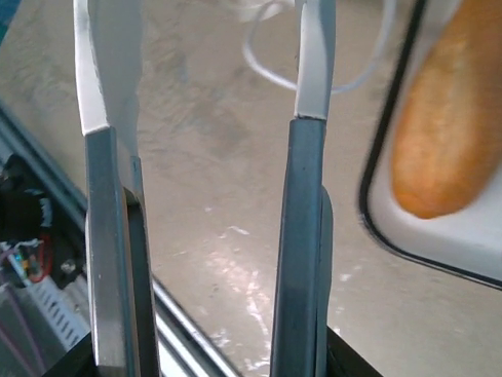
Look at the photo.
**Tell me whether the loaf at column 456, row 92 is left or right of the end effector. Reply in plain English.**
It's right for the loaf at column 456, row 92.

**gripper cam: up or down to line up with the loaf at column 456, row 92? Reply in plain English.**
It has to go up to point at the loaf at column 456, row 92.

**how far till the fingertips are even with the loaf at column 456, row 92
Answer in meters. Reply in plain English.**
Close to 0.175 meters.

